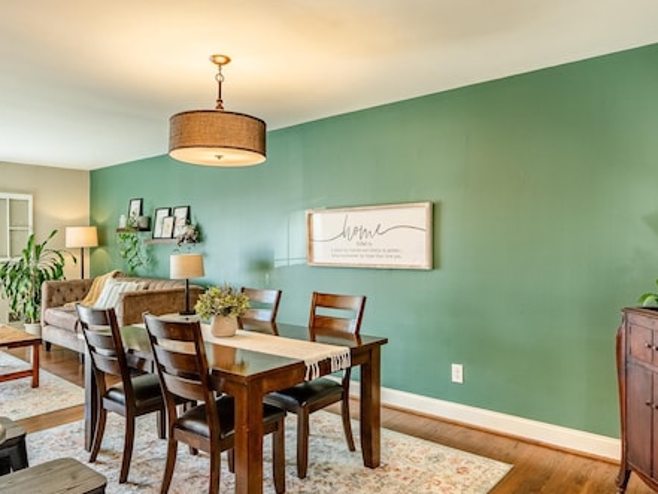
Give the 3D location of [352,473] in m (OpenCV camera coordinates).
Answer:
(0.13, 1.24, 2.65)

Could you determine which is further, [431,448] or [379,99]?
[379,99]

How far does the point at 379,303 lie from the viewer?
3.86m

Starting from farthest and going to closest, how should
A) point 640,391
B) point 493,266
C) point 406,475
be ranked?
point 493,266, point 406,475, point 640,391

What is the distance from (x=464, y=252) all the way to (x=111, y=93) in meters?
2.77

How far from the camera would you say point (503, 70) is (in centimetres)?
308

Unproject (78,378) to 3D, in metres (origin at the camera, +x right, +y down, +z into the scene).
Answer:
(-2.31, 1.21, 4.62)

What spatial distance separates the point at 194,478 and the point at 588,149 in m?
2.90

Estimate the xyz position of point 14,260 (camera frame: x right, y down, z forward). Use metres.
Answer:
(-4.06, 0.17, 6.52)

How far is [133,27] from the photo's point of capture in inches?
98.4

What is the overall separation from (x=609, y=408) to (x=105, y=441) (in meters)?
3.09

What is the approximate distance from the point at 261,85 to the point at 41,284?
4.36 metres

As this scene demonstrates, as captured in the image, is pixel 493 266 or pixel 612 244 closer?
pixel 612 244

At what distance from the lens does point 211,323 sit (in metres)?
3.02

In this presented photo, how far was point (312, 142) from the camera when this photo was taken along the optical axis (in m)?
4.32

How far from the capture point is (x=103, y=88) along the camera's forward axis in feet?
11.4

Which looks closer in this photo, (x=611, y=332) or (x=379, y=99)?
(x=611, y=332)

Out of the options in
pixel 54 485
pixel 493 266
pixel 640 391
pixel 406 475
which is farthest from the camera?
pixel 493 266

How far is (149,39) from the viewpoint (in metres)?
2.64

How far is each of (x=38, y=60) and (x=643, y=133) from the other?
3504mm

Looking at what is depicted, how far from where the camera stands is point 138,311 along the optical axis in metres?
4.74

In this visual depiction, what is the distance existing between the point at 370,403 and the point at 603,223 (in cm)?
170

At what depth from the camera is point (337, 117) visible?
162 inches
